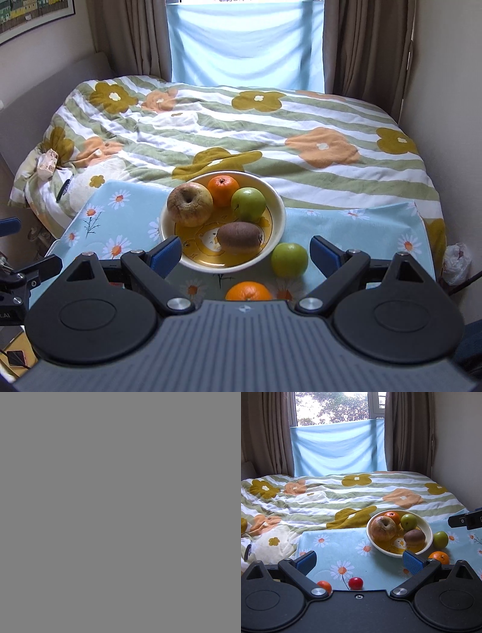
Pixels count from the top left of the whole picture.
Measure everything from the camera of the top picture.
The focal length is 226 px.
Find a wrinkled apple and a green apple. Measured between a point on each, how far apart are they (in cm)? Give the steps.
Wrinkled apple: pixel (189, 205), depth ≈ 32.8 cm
Green apple: pixel (248, 203), depth ≈ 34.4 cm
Offset in the image plane ≈ 8.8 cm
Depth offset = 34.4 - 32.8 = 1.6 cm
Straight-line distance = √(offset in the image plane² + depth offset²) = √(8.8² + 1.6²) = 8.9 cm
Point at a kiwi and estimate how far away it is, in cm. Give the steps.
Pixel: (240, 237)
Edges: (216, 238), (263, 238)
Size in the image = 263 - 216 = 47 px
Physical size ≈ 6.9 cm
Distance from the camera = focal length · physical size / size in the image = 226 · 6.9 / 47 = 33.2 cm
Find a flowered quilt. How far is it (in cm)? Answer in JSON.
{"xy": [241, 130], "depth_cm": 94.1}
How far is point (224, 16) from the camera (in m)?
1.211
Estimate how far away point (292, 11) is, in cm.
110.8
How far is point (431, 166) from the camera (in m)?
0.811
